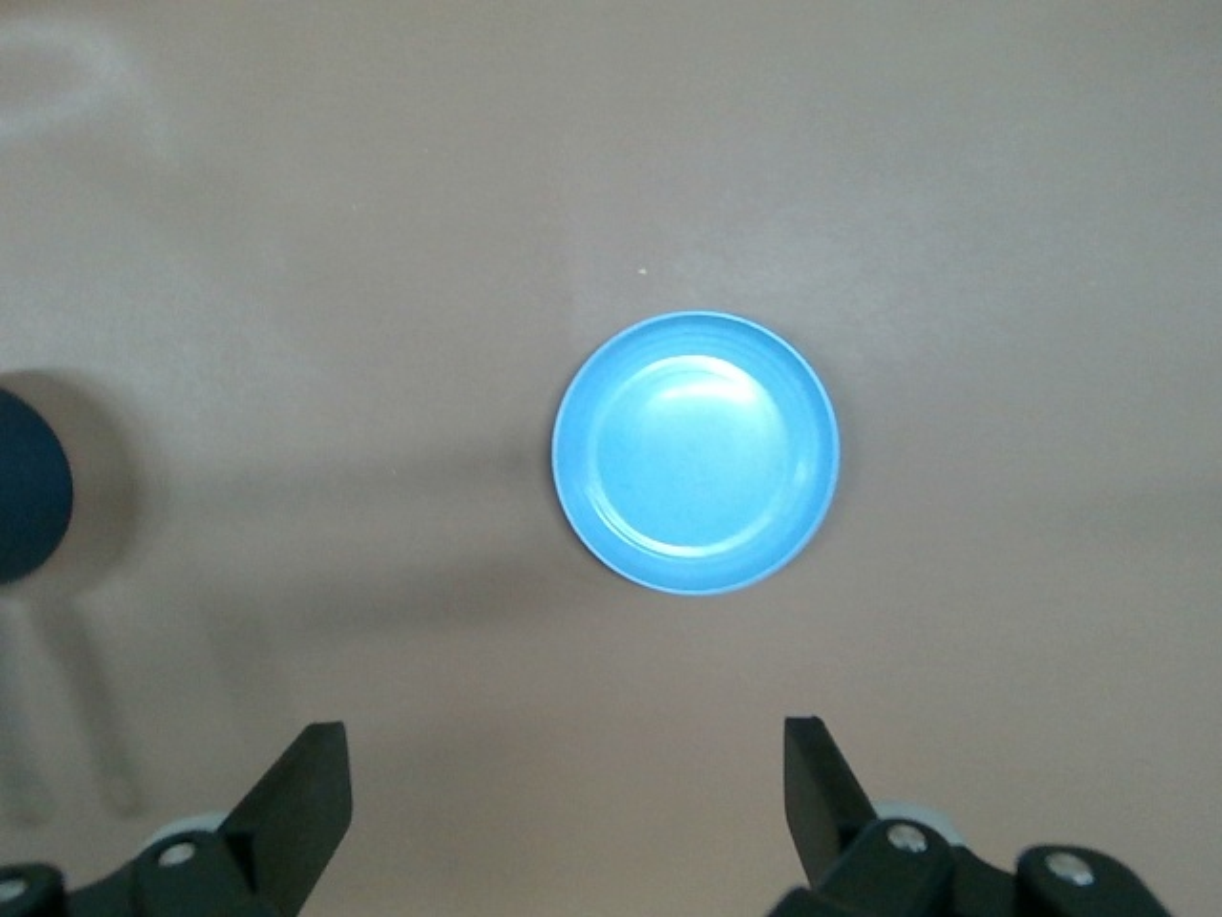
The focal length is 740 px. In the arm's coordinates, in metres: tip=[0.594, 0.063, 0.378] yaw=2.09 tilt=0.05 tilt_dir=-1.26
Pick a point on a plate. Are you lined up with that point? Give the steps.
Plate: at (694, 438)
Going straight down, the gripper lands at: (622, 490)
Error right in the image ≈ 0.051 m
Error up in the image ≈ 0.037 m
Image right, in the arm's axes = (cos(yaw), sin(yaw)) = (cos(2.09), sin(2.09)) = (-0.496, 0.868)
Image up, in the arm's axes = (-sin(yaw), cos(yaw)) = (-0.868, -0.496)
Move = error right × image right + error up × image up = 0.051 × (-0.496, 0.868) + 0.037 × (-0.868, -0.496) = (-0.057, 0.026) m
Goal = tip + move = (0.594, 0.063) + (-0.057, 0.026) = (0.537, 0.089) m
Length of the move = √((-0.057)² + 0.026²) = 0.063 m
Lined up (within 0.02 m)? 0.063 ≥ 0.02, so no
